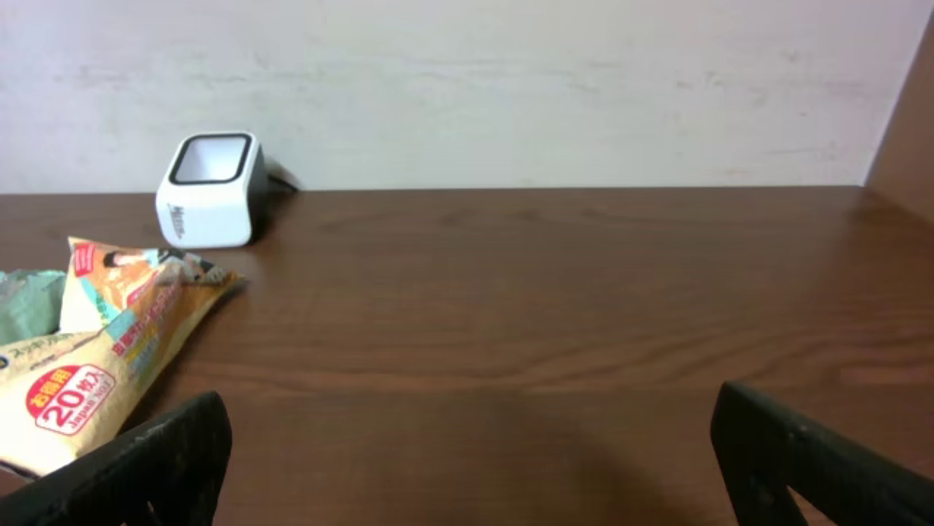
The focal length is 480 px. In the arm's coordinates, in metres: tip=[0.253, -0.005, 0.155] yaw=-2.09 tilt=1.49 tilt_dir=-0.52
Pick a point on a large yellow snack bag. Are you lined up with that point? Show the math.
Large yellow snack bag: at (148, 291)
Spot straight below the gripper: below the image
Offset right in the image ~ -0.223 m
Offset up in the image ~ 0.208 m
Image right, in the arm's axes = (cos(yaw), sin(yaw)) = (cos(-2.09), sin(-2.09)) = (-0.496, -0.868)
Image up, in the arm's axes = (-sin(yaw), cos(yaw)) = (0.868, -0.496)
Move = offset right * image right + offset up * image up = -0.223 * (-0.496, -0.868) + 0.208 * (0.868, -0.496) = (0.291, 0.090) m
New position = tip + move = (0.253, -0.005) + (0.291, 0.090) = (0.544, 0.085) m
Length of the move = sqrt(0.291**2 + 0.090**2) = 0.305 m
Lined up (within 0.02 m)? 0.305 >= 0.02, so no
